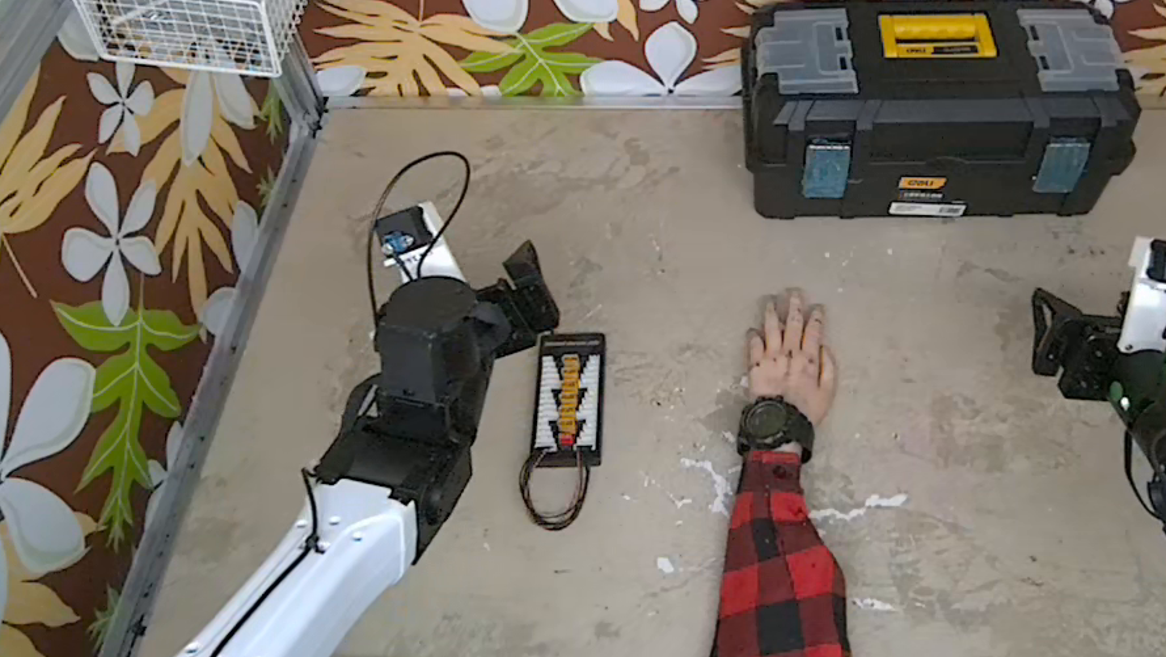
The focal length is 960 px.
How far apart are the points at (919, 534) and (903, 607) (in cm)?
6.9
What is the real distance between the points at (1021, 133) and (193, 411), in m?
0.917
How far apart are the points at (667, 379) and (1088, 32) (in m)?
0.596
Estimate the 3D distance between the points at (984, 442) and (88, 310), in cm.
83.5
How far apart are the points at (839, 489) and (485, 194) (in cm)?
53.3
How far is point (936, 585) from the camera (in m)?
0.863
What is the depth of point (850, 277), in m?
1.069
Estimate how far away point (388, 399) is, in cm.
63.8
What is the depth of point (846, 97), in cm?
99.0
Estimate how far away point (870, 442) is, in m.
0.946
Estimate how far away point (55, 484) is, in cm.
78.9
